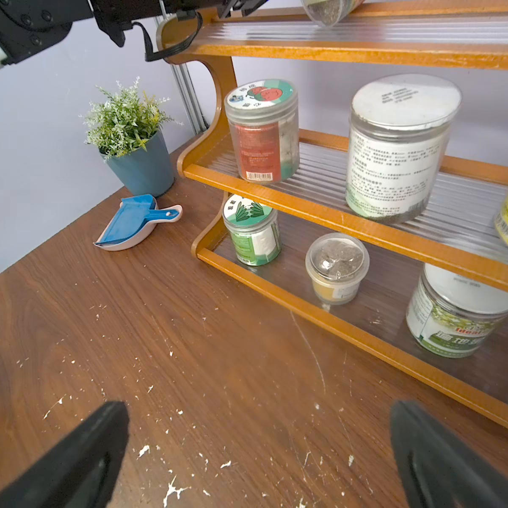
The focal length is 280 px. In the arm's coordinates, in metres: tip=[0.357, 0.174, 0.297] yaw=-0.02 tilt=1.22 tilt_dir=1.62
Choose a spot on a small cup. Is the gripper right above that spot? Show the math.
Small cup: pixel (335, 268)
Spot straight below the gripper: (289, 501)
Offset right in the image ≈ 0.087 m
Offset up in the image ≈ 0.217 m
Image right, in the arm's axes = (cos(yaw), sin(yaw)) = (cos(-0.02), sin(-0.02)) = (1.000, -0.020)
Image up, in the arm's axes = (-sin(yaw), cos(yaw)) = (0.020, 1.000)
Move = offset right · image right + offset up · image up = 0.087 · (1.000, -0.020) + 0.217 · (0.020, 1.000) = (0.091, 0.215) m
Target = tip + move = (0.357, 0.174) + (0.091, 0.215) = (0.448, 0.389) m
Distance to move = √(0.091² + 0.215²) = 0.233 m
Lined up (within 0.02 m)? 0.233 ≥ 0.02, so no
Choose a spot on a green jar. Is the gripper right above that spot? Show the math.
Green jar: pixel (252, 231)
Spot straight below the gripper: (289, 501)
Offset right in the image ≈ -0.021 m
Offset up in the image ≈ 0.281 m
Image right, in the arm's axes = (cos(yaw), sin(yaw)) = (cos(-0.02), sin(-0.02)) = (1.000, -0.020)
Image up, in the arm's axes = (-sin(yaw), cos(yaw)) = (0.020, 1.000)
Move = offset right · image right + offset up · image up = -0.021 · (1.000, -0.020) + 0.281 · (0.020, 1.000) = (-0.015, 0.281) m
Target = tip + move = (0.357, 0.174) + (-0.015, 0.281) = (0.342, 0.455) m
Distance to move = √((-0.015)² + 0.281²) = 0.281 m
Lined up (within 0.02 m)? 0.281 ≥ 0.02, so no
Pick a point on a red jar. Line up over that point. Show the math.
Red jar: pixel (260, 131)
Spot straight below the gripper: (289, 501)
Offset right in the image ≈ 0.008 m, after correcting for the viewing angle (in raw pixels, the point is left of the landing spot)
Offset up in the image ≈ 0.280 m
Image right, in the arm's axes = (cos(yaw), sin(yaw)) = (cos(-0.02), sin(-0.02)) = (1.000, -0.020)
Image up, in the arm's axes = (-sin(yaw), cos(yaw)) = (0.020, 1.000)
Move = offset right · image right + offset up · image up = 0.008 · (1.000, -0.020) + 0.280 · (0.020, 1.000) = (0.014, 0.280) m
Target = tip + move = (0.357, 0.174) + (0.014, 0.280) = (0.371, 0.454) m
Distance to move = √(0.014² + 0.280²) = 0.280 m
Lined up before moving (within 0.02 m)? 0.280 ≥ 0.02, so no
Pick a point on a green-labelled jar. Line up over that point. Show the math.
Green-labelled jar: pixel (460, 312)
Spot straight below the gripper: (289, 501)
Offset right in the image ≈ 0.180 m
Offset up in the image ≈ 0.123 m
Image right, in the arm's axes = (cos(yaw), sin(yaw)) = (cos(-0.02), sin(-0.02)) = (1.000, -0.020)
Image up, in the arm's axes = (-sin(yaw), cos(yaw)) = (0.020, 1.000)
Move = offset right · image right + offset up · image up = 0.180 · (1.000, -0.020) + 0.123 · (0.020, 1.000) = (0.182, 0.119) m
Target = tip + move = (0.357, 0.174) + (0.182, 0.119) = (0.539, 0.293) m
Distance to move = √(0.182² + 0.119²) = 0.217 m
Lined up before moving (within 0.02 m)? 0.217 ≥ 0.02, so no
